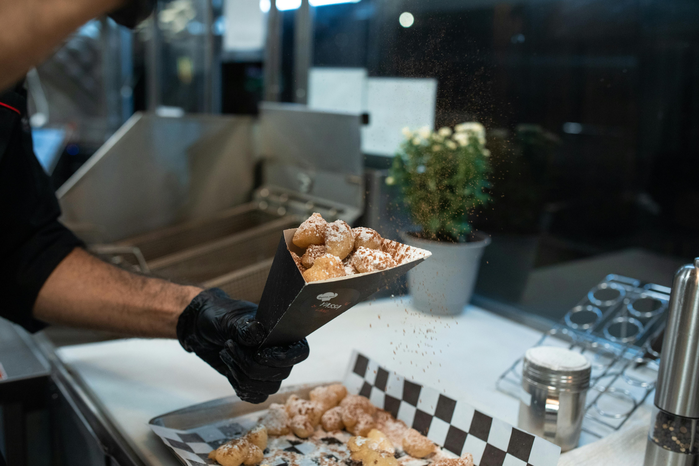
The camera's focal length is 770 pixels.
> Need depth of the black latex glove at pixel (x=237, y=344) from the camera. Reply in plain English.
845 mm from the camera.
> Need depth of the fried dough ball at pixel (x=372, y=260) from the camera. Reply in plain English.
754 mm from the camera.
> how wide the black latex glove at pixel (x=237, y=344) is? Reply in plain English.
Probably around 84 mm.
